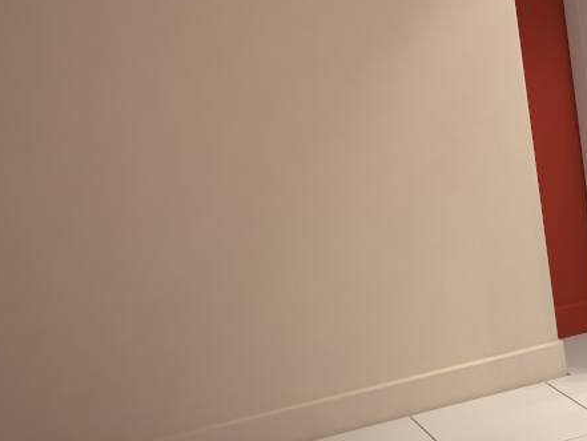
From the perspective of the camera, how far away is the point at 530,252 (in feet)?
16.1

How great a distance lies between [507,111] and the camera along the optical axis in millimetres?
4794

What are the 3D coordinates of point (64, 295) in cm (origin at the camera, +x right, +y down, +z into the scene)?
(-85, 27, 449)

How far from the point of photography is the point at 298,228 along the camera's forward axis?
4664 millimetres

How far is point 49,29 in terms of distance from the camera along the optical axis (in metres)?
4.33

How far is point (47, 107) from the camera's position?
172 inches

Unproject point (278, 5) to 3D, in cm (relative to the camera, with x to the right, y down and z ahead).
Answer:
(-6, -83, 451)

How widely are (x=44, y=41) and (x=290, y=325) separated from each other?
144cm

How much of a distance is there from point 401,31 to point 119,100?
1.14 m

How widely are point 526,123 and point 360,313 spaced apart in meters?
1.04

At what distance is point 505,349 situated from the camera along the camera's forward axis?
4.95 metres

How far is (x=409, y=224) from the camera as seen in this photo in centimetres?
477

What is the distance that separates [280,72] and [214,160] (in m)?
0.42

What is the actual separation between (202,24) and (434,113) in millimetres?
1001

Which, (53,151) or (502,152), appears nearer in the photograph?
(53,151)

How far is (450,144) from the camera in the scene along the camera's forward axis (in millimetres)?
4757

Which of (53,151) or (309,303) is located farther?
(309,303)

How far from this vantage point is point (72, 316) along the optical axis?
4510 mm

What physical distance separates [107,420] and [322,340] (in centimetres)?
88

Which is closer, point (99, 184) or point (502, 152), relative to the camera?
point (99, 184)

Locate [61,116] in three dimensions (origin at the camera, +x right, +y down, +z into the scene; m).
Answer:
(-0.85, -0.38, 4.39)
